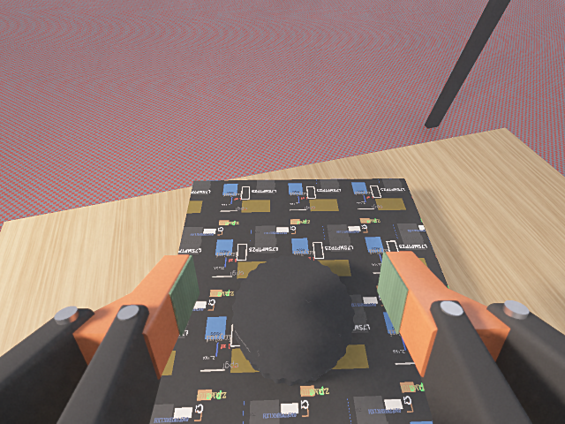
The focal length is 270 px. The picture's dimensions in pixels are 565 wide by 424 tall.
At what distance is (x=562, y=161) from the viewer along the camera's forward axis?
1.27 meters

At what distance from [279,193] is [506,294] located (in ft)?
0.59

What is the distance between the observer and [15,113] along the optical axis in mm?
1405

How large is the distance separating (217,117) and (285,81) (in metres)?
0.51

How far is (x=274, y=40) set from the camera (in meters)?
1.97

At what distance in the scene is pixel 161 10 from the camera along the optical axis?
2267mm

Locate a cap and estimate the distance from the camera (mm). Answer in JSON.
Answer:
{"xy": [292, 319], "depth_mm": 131}

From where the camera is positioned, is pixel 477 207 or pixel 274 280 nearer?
pixel 274 280

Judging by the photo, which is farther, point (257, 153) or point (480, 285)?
point (257, 153)

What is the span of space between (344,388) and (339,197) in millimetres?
124

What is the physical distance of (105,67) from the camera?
169.7cm

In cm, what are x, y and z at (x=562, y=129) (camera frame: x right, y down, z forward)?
(146.1, -43.0, 141.8)

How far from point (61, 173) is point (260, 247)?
53.88 inches

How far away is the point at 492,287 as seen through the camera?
20.0cm

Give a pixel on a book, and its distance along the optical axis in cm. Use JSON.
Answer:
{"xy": [325, 234], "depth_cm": 18.9}

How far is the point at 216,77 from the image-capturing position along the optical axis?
165.5cm

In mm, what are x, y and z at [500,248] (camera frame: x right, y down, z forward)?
(177, 30, 220)

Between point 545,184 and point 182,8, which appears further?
point 182,8

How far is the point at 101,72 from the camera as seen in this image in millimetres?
1658
